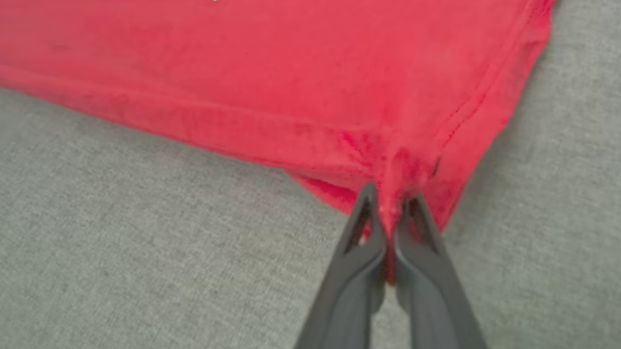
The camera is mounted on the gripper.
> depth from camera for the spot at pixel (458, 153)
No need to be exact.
~14cm.
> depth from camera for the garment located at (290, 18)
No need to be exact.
~20cm.
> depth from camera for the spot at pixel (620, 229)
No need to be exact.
~12cm.
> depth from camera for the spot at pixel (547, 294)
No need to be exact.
~12cm.
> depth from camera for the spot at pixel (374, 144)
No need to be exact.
~15cm.
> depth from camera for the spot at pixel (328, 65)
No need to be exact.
~18cm.
